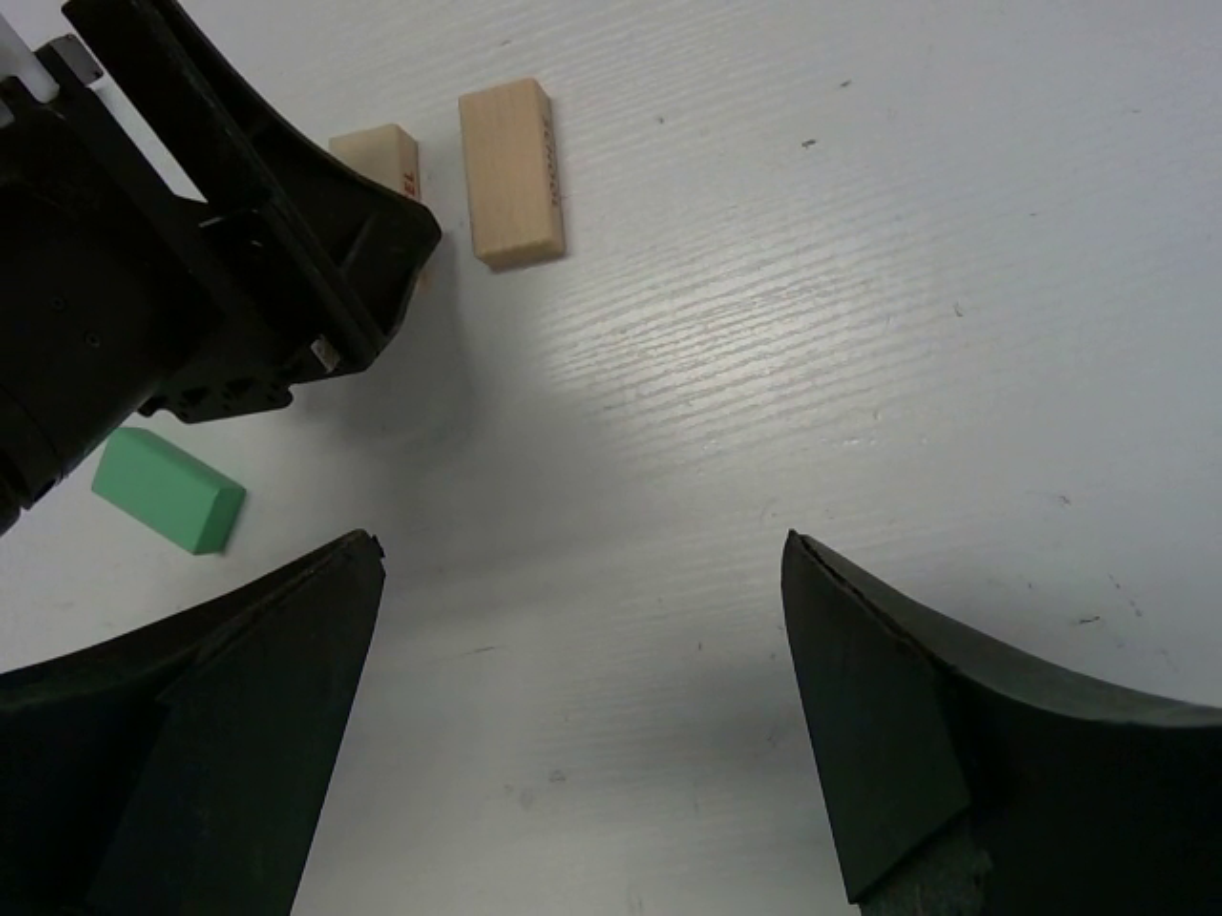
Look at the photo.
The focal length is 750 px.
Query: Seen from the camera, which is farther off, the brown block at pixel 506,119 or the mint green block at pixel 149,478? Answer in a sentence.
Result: The mint green block is more distant.
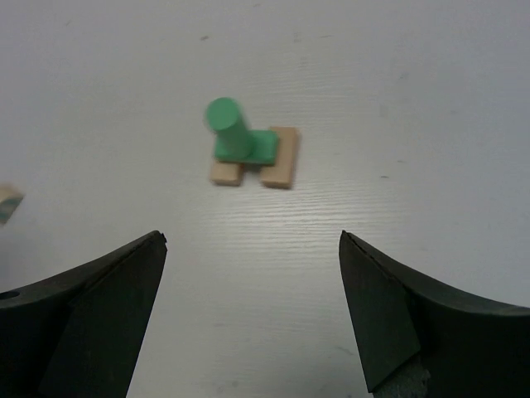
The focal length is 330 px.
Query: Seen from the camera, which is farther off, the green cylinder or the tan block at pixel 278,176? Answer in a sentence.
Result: The tan block is more distant.
